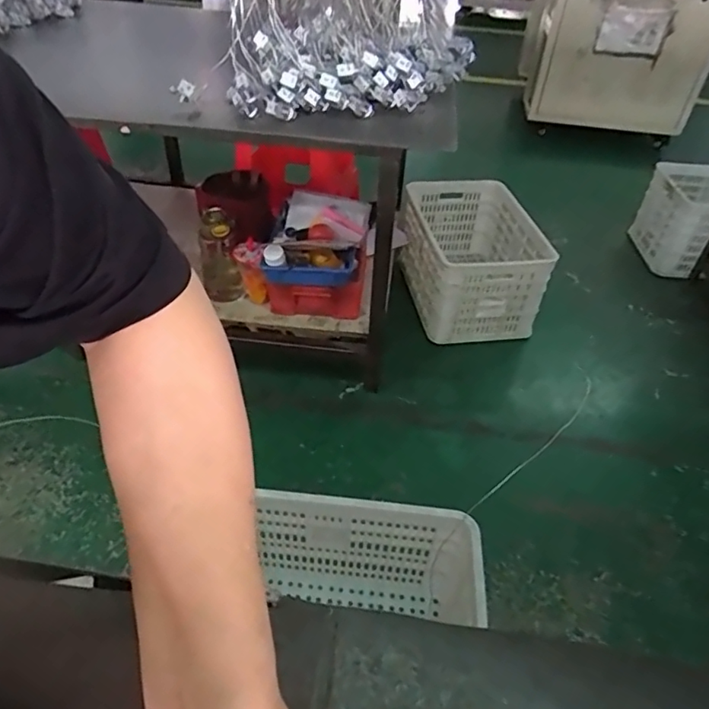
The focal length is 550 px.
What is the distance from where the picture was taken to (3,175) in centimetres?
20.8

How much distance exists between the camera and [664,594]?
1.183 metres

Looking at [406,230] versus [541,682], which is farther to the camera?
[406,230]

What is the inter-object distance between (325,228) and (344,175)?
17.93 inches

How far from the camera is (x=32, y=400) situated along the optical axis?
1.420 meters

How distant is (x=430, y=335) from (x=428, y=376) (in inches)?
5.90

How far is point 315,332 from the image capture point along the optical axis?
1.499 metres

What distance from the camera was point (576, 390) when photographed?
1568 millimetres

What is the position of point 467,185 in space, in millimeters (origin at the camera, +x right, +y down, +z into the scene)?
(386, -578, 1864)

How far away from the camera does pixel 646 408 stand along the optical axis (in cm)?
156.4

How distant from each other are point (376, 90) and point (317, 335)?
63.0 cm

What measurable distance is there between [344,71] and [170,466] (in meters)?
1.044

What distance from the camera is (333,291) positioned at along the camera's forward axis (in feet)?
4.611

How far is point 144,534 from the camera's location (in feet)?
0.849

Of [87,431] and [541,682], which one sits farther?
[87,431]

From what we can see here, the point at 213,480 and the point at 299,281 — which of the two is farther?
the point at 299,281

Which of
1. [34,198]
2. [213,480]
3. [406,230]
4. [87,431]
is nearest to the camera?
[34,198]

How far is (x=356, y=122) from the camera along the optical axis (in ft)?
3.565

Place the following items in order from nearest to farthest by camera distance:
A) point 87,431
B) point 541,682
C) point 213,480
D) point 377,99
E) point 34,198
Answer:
point 34,198
point 213,480
point 541,682
point 377,99
point 87,431

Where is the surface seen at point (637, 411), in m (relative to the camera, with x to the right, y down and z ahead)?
(0.808, 0.162, 1.558)

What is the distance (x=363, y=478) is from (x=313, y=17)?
3.499 feet

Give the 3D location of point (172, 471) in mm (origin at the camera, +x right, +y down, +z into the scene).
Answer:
(-87, 56, 260)

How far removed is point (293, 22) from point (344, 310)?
0.685 m
